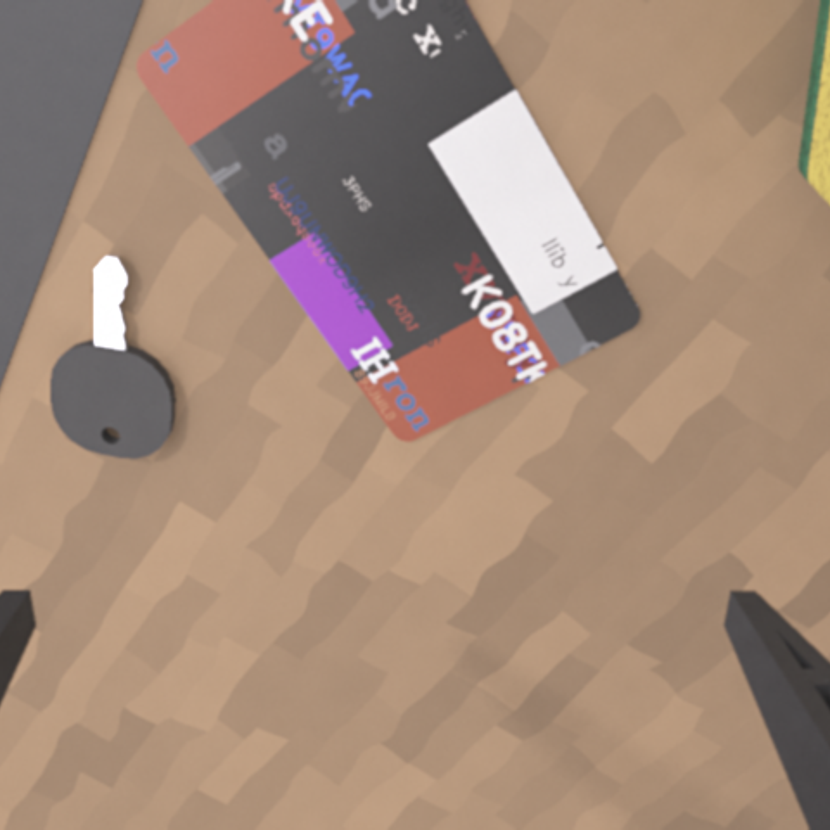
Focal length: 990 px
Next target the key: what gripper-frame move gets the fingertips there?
5.4 cm to the left, then 0.9 cm up, then 6.5 cm forward
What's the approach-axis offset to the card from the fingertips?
5.8 cm
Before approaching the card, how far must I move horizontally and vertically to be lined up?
0.2 cm to the right, then 4.7 cm up
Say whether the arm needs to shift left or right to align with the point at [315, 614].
left
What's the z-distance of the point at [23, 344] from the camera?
19.7 cm
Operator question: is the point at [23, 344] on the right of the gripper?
no
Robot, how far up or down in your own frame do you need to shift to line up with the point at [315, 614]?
4.9 cm down
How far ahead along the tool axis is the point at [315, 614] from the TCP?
6.5 cm
